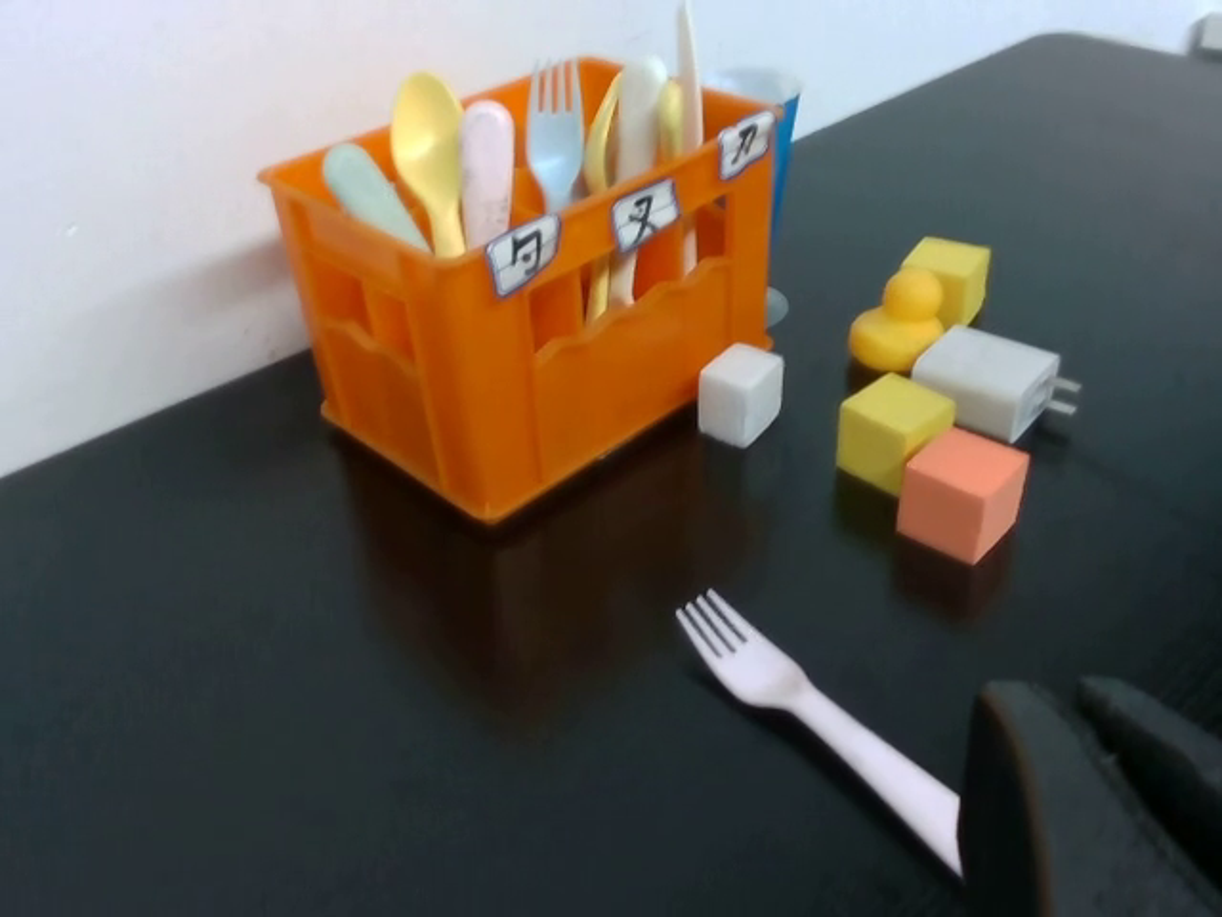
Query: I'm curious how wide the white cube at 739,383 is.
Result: It measures about 3.9 centimeters.
